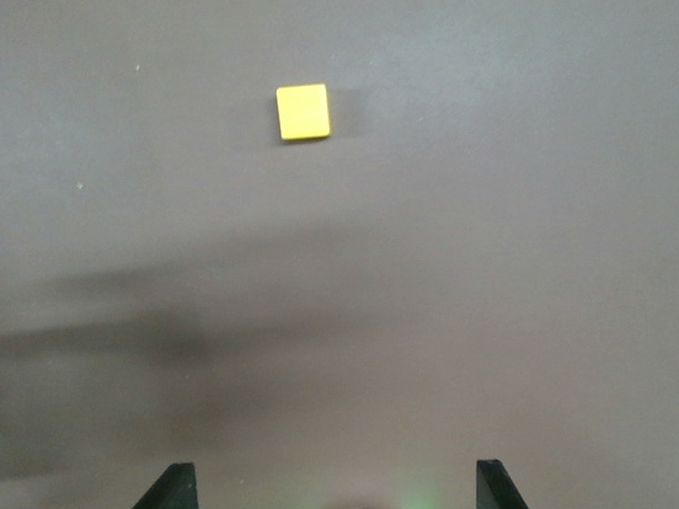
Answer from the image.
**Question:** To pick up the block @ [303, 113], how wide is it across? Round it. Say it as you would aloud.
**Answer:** Six centimetres.

